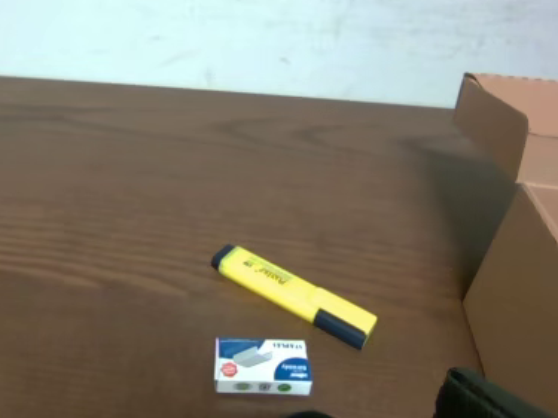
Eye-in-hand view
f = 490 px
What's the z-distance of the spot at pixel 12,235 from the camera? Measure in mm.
It's about 348 mm away.
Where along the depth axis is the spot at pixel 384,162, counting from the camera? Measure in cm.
Looks like 50.2 cm.
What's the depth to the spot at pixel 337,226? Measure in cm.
It's about 40.7 cm away.
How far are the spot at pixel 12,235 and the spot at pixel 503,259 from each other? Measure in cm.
33.9 cm or so.
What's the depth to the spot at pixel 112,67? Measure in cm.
Its depth is about 59.0 cm.
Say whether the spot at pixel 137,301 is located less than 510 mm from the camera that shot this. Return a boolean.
true
